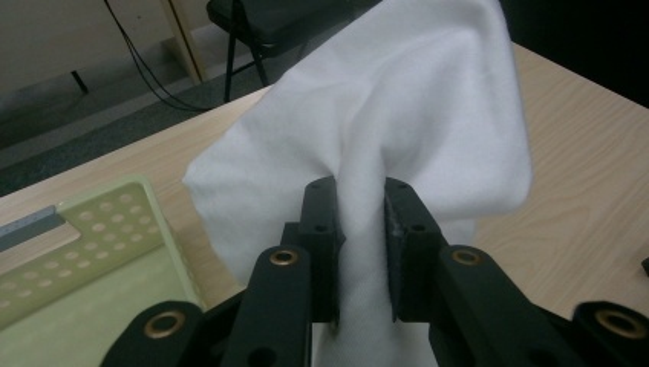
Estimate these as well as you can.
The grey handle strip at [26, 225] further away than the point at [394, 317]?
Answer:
Yes
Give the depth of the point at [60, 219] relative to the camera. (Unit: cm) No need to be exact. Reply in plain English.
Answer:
The distance from the camera to the point at [60, 219] is 25 cm.
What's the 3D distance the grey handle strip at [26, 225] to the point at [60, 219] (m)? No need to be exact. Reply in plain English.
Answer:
The vector from the grey handle strip at [26, 225] to the point at [60, 219] has a length of 0.02 m.
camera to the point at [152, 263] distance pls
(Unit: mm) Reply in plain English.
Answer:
The point at [152, 263] is at a depth of 302 mm.
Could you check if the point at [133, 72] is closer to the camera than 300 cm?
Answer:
Yes
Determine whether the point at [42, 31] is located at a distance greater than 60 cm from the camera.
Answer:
Yes
